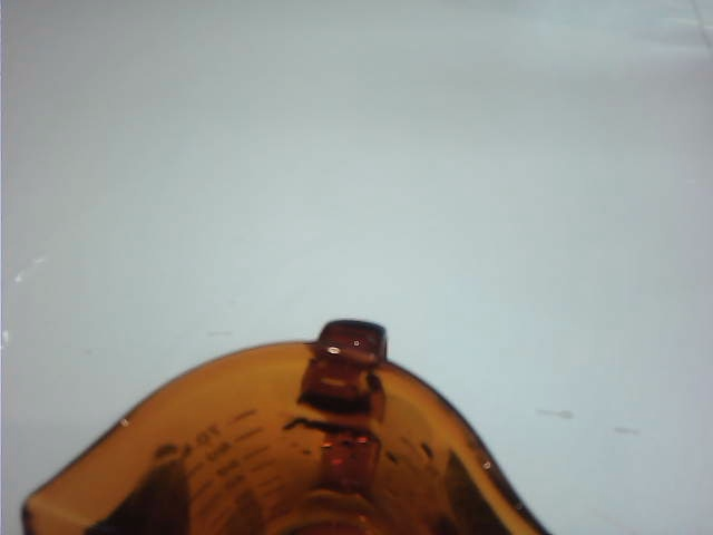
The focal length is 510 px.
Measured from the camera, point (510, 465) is thirteen centimetres away.
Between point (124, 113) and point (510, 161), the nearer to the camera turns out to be point (510, 161).
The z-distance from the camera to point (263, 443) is nine centimetres.
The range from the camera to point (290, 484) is ten centimetres.
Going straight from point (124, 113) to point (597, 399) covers twenty-five centimetres.
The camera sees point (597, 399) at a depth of fourteen centimetres.
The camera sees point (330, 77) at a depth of twenty-seven centimetres.
